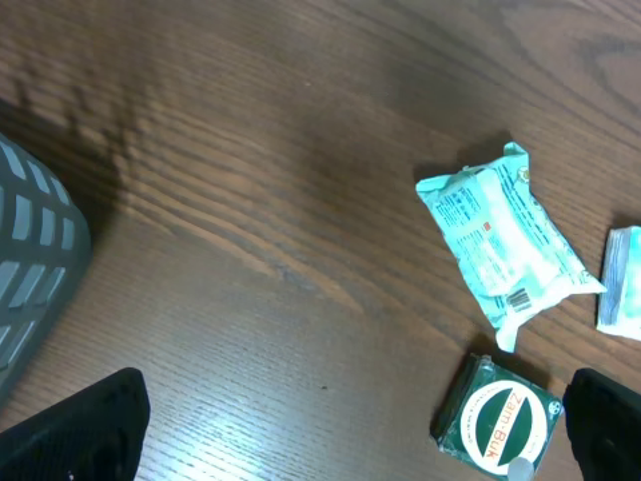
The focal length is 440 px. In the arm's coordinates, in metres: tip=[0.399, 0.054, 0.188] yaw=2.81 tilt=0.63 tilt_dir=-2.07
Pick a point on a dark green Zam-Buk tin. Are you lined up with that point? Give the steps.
Dark green Zam-Buk tin: at (493, 426)
Going straight down, the gripper lands at: (315, 340)
Gap right in the image ≈ 0.110 m
Gap up in the image ≈ -0.051 m
Image right, in the arm's axes = (cos(yaw), sin(yaw)) = (cos(2.81), sin(2.81)) = (-0.946, 0.326)
Image up, in the arm's axes = (-sin(yaw), cos(yaw)) = (-0.326, -0.946)
Move = gap right · image right + gap up · image up = 0.110 · (-0.946, 0.326) + (-0.051) · (-0.326, -0.946) = (-0.087, 0.084) m
New position = tip + move = (0.399, 0.054) + (-0.087, 0.084) = (0.312, 0.138) m
Length of the move = √((-0.087)² + 0.084²) = 0.121 m
Lined up (within 0.02 m)? 0.121 ≥ 0.02, so no
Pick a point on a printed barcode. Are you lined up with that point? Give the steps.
Printed barcode: at (517, 299)
Going straight down, the gripper lands at: (315, 340)
Gap right in the image ≈ 0.125 m
Gap up in the image ≈ 0.027 m
Image right, in the arm's axes = (cos(yaw), sin(yaw)) = (cos(2.81), sin(2.81)) = (-0.946, 0.326)
Image up, in the arm's axes = (-sin(yaw), cos(yaw)) = (-0.326, -0.946)
Move = gap right · image right + gap up · image up = 0.125 · (-0.946, 0.326) + 0.027 · (-0.326, -0.946) = (-0.127, 0.015) m
New position = tip + move = (0.399, 0.054) + (-0.127, 0.015) = (0.272, 0.069) m
Length of the move = √((-0.127)² + 0.015²) = 0.128 m
Lined up (within 0.02 m)? 0.128 ≥ 0.02, so no
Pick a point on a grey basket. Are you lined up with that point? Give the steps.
Grey basket: at (7, 249)
Going straight down, the gripper lands at: (315, 340)
Gap right in the image ≈ -0.134 m
Gap up in the image ≈ 0.043 m
Image right, in the arm's axes = (cos(yaw), sin(yaw)) = (cos(2.81), sin(2.81)) = (-0.946, 0.326)
Image up, in the arm's axes = (-sin(yaw), cos(yaw)) = (-0.326, -0.946)
Move = gap right · image right + gap up · image up = -0.134 · (-0.946, 0.326) + 0.043 · (-0.326, -0.946) = (0.113, -0.084) m
New position = tip + move = (0.399, 0.054) + (0.113, -0.084) = (0.512, -0.030) m
Length of the move = √(0.113² + (-0.084)²) = 0.141 m
Lined up (within 0.02 m)? 0.141 ≥ 0.02, so no
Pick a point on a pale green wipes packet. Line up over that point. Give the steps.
Pale green wipes packet: at (524, 271)
Going straight down, the gripper lands at: (315, 340)
Gap right in the image ≈ 0.128 m
Gap up in the image ≈ 0.044 m
Image right, in the arm's axes = (cos(yaw), sin(yaw)) = (cos(2.81), sin(2.81)) = (-0.946, 0.326)
Image up, in the arm's axes = (-sin(yaw), cos(yaw)) = (-0.326, -0.946)
Move = gap right · image right + gap up · image up = 0.128 · (-0.946, 0.326) + 0.044 · (-0.326, -0.946) = (-0.135, 0.000) m
New position = tip + move = (0.399, 0.054) + (-0.135, 0.000) = (0.264, 0.054) m
Length of the move = √((-0.135)² + 0.000²) = 0.135 m
Lined up before moving (within 0.02 m)? 0.135 ≥ 0.02, so no
